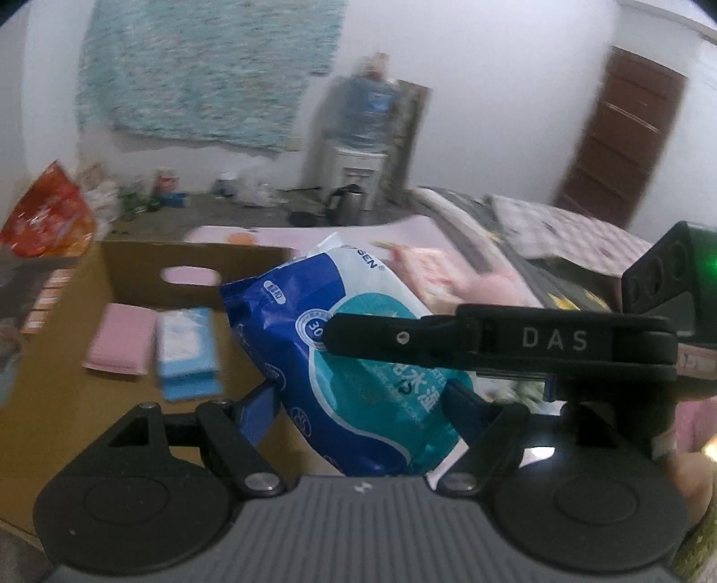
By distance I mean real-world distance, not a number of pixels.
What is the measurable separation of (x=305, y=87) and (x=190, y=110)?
626 millimetres

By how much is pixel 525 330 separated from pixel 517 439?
0.030m

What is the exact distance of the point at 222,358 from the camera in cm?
40.2

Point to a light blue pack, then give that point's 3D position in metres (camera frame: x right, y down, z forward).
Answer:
(186, 354), at (-0.213, 0.057, 0.364)

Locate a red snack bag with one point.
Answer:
(49,215)

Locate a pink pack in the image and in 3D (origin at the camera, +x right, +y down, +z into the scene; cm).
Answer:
[119, 339], at (-30.6, 3.9, 34.0)

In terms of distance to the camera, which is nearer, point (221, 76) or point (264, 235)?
point (264, 235)

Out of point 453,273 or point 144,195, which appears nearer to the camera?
point 453,273

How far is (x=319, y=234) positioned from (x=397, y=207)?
143.1cm

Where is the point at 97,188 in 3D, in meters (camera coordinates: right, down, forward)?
(-1.361, -0.612, 1.239)

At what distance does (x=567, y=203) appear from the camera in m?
2.503

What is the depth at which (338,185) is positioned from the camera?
66.77 inches

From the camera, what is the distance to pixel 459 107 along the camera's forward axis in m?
1.799

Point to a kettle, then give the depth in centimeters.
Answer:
[347, 202], 160.0 centimeters

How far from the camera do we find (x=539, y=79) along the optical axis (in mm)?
1777

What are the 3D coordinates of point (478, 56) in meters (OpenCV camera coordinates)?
(0.731, -1.585, 1.582)

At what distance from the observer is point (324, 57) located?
4.624 ft

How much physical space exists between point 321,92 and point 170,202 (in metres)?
1.017

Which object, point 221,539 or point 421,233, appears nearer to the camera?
point 221,539

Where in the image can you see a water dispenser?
(359, 148)

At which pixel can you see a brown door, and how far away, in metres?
[623,135], 1.838 metres

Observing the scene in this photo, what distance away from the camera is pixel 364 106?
1.471 meters

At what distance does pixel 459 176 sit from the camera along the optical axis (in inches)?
84.63
